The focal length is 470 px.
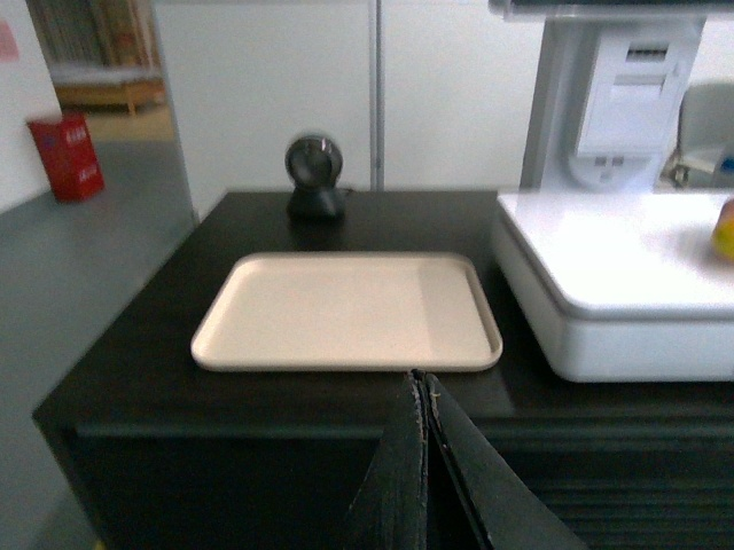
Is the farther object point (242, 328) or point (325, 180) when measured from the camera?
point (325, 180)

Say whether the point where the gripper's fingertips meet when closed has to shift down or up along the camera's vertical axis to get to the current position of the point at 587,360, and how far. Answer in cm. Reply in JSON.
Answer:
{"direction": "down", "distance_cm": 4.0}

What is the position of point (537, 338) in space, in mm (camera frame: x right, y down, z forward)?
(153, 52, 440)

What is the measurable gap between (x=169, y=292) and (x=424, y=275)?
31.4cm

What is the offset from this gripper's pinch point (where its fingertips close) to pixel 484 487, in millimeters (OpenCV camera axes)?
(7, 7, -32)

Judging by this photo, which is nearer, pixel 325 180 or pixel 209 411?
pixel 209 411

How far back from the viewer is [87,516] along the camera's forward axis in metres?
0.445

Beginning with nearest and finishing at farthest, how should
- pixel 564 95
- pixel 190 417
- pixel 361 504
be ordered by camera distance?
pixel 361 504 → pixel 190 417 → pixel 564 95

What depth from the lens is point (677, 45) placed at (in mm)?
554

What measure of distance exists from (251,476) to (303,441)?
6.4 centimetres

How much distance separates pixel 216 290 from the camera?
566 mm

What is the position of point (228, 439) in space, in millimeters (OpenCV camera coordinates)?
(-127, 134, 398)

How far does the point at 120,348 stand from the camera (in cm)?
46.5

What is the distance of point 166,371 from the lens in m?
0.435

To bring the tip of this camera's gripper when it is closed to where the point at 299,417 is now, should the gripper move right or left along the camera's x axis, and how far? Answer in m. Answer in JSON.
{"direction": "left", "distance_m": 0.073}

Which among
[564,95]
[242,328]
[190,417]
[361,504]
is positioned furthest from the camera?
[564,95]

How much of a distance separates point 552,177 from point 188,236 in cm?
55.0

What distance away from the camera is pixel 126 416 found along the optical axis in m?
0.391

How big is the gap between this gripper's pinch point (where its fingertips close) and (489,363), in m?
0.339

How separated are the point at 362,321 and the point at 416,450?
1.393 feet

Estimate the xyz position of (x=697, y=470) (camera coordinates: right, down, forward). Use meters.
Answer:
(0.282, 0.164, 0.402)

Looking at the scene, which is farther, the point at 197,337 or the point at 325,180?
the point at 325,180

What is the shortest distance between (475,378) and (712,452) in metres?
0.208

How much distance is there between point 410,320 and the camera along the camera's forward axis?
0.500 metres

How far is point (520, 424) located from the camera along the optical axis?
382 mm

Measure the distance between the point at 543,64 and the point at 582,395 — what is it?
478mm

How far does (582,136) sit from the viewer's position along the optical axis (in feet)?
1.981
